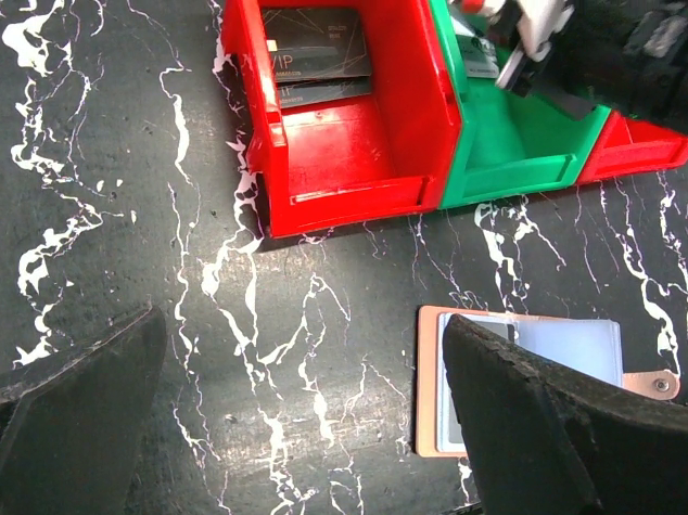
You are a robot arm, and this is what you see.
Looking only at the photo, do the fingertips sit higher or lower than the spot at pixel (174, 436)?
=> higher
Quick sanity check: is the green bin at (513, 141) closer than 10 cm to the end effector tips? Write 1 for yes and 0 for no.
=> 0
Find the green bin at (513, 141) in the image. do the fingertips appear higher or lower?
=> lower
